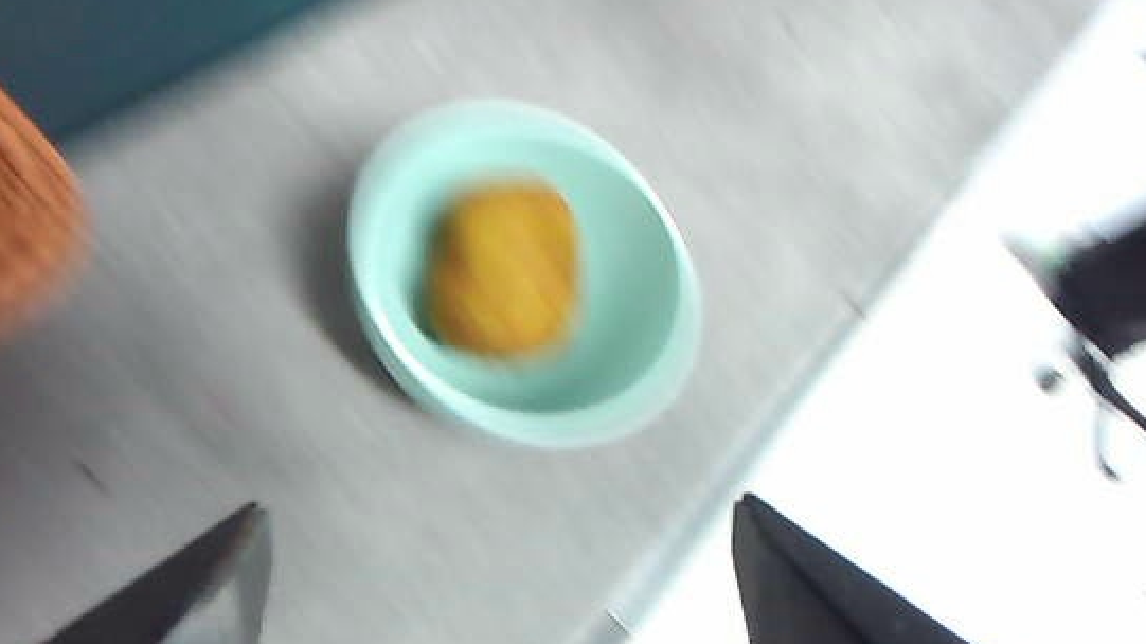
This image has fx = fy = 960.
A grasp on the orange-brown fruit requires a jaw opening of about 5.3 cm.
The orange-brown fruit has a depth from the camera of 33.1 cm.
